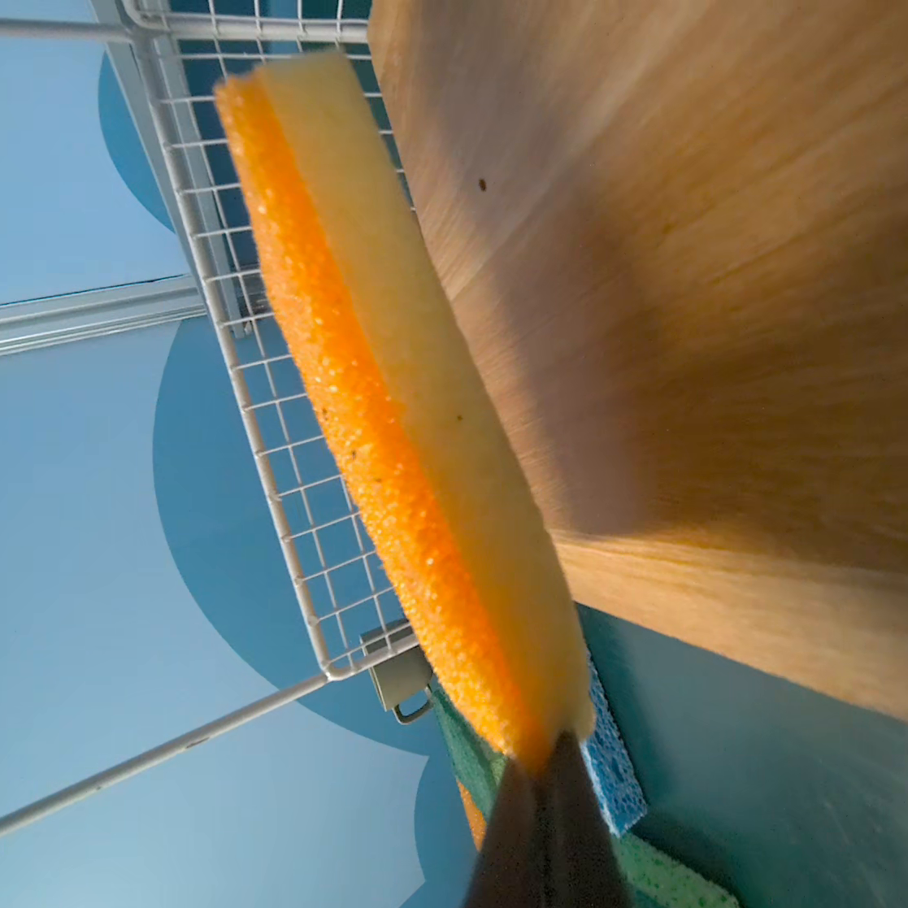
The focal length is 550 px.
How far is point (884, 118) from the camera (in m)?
0.062
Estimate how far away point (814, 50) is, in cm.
6.6
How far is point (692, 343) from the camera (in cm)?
9.6
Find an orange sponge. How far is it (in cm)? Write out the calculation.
Location: (394, 388)
Opposite edges: (261, 68), (549, 752)
Apparent size = √((549 − 261)² + (752 − 68)²) = 742 px
Actual size ≈ 11.2 cm
Distance from the camera = focal length × actual size ÷ apparent size = 550 × 11.2 ÷ 742 = 8.3 cm
